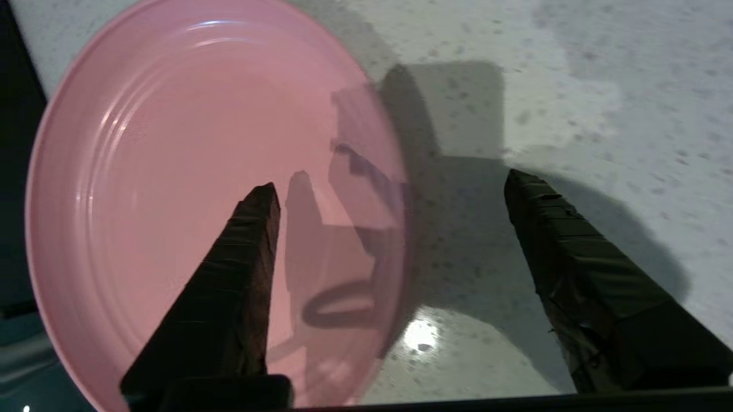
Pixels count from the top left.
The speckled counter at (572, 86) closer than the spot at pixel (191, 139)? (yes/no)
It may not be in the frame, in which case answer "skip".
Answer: Yes
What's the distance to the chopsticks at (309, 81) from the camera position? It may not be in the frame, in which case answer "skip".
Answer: skip
